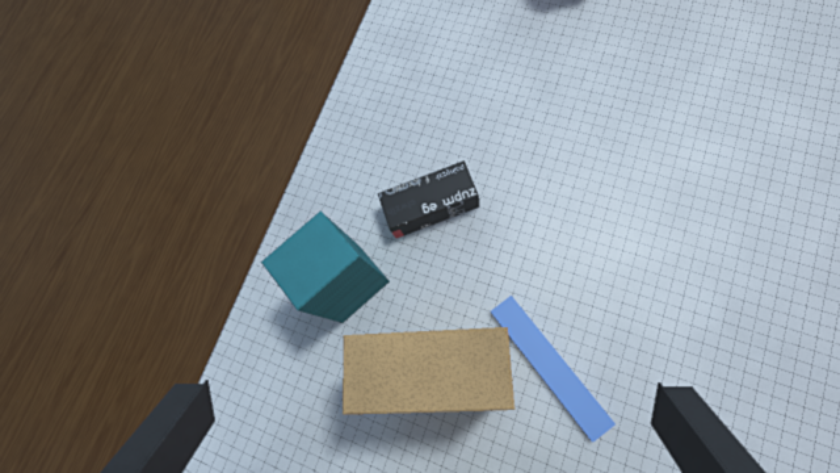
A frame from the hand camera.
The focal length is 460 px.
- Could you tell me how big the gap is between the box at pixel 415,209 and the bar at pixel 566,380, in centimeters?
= 7
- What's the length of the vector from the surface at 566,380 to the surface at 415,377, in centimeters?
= 13
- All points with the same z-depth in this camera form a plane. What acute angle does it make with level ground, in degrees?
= 17
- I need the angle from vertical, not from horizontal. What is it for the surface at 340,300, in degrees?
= 0
